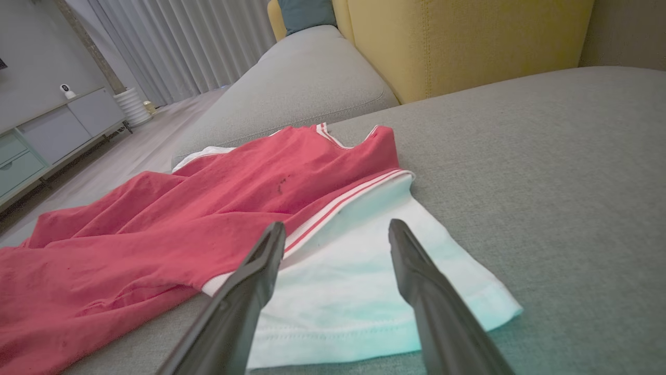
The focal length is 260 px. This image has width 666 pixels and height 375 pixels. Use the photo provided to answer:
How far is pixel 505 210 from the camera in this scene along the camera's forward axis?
16.2cm

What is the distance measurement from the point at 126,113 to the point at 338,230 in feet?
12.048

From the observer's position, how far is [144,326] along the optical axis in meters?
0.165

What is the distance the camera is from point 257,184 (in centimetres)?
20.3

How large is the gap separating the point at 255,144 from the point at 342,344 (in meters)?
0.261

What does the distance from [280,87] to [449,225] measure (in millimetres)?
631

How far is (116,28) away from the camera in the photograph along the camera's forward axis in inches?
118.30

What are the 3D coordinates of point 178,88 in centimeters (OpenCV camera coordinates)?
(-209.6, -163.2, 343.9)

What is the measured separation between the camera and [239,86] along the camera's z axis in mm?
870

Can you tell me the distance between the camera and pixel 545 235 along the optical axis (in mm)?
143

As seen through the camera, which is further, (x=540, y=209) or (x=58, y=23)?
(x=58, y=23)

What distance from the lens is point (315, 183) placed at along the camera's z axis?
0.195 meters

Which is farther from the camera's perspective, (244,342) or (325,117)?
(325,117)

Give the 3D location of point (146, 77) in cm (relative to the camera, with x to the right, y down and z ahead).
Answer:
(-249.1, -175.7, 334.6)

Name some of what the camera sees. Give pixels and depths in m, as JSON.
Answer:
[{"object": "yellow cushion", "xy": [468, 41], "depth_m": 0.411}, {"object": "low cabinet", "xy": [52, 130], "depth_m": 1.907}]

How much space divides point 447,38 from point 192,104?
3.268m

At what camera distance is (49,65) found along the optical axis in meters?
2.269
